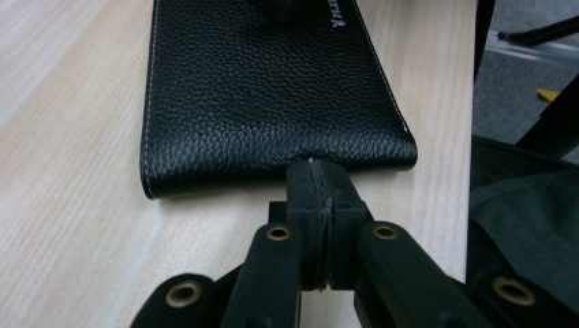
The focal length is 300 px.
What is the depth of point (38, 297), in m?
0.10
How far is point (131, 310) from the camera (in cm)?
9.7
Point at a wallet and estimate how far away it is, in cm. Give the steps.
Location: (271, 97)
Edge pixels: (146, 99), (393, 99)
Size in pixels = 393 - 146 = 247 px
Actual size ~ 8.8 cm
Depth = focal length * actual size / size in pixels = 300 * 8.8 / 247 = 10.7 cm
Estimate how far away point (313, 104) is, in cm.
10.3
